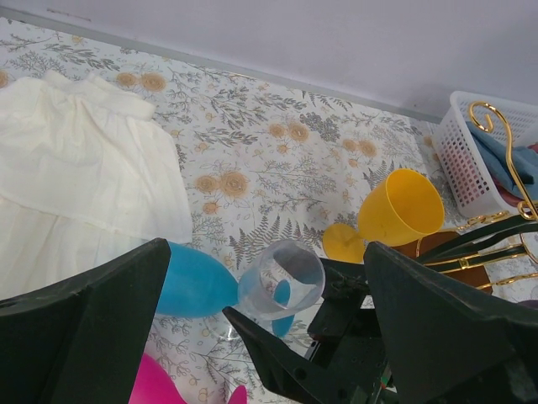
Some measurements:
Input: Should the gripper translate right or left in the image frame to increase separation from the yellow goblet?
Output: Left.
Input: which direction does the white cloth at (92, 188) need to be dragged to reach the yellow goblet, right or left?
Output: Right.
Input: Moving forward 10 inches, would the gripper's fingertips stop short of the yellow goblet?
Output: Nope.
